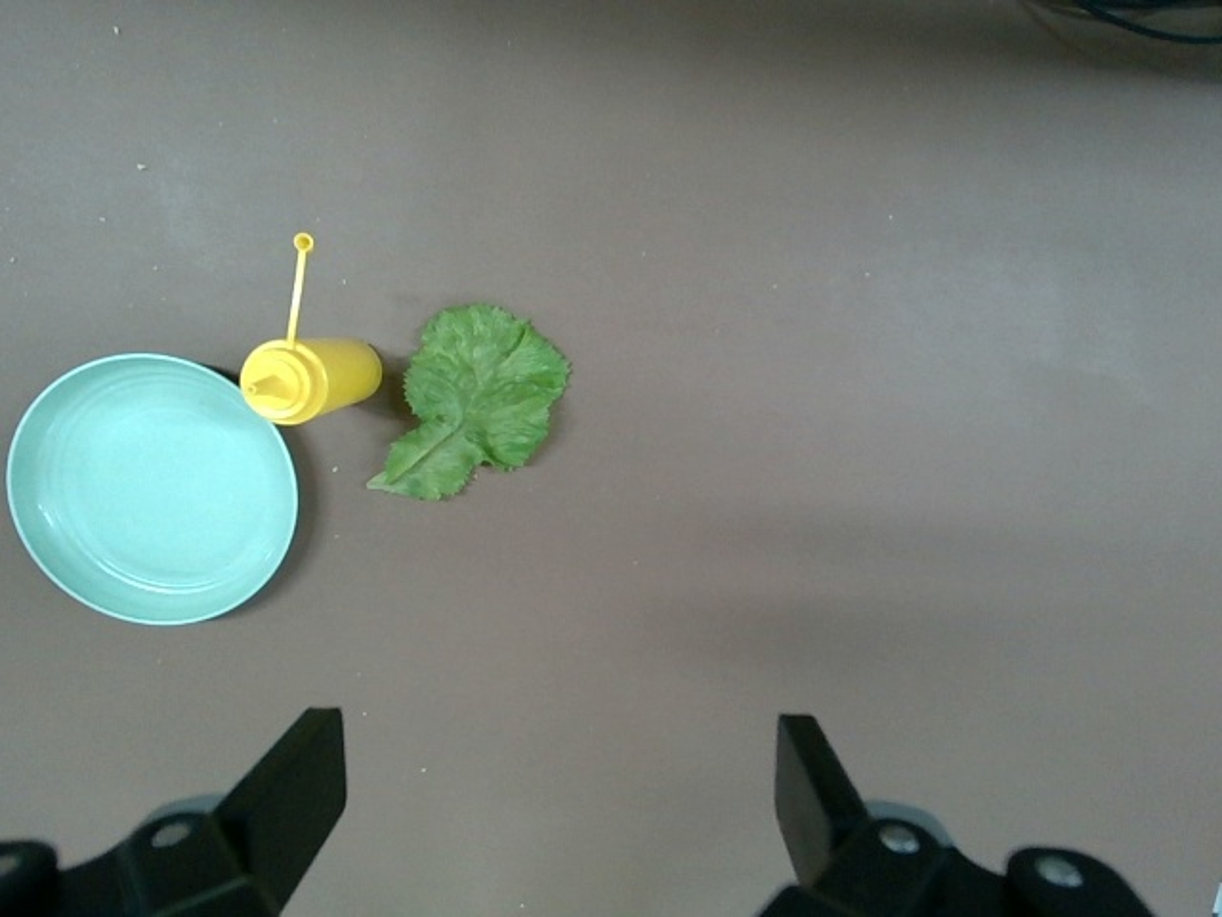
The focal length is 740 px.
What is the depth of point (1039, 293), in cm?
57.0
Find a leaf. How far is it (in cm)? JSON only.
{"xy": [485, 377], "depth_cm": 54.0}
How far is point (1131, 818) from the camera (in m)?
0.636
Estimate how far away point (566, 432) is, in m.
0.563
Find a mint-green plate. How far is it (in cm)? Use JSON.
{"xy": [149, 486], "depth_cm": 53.9}
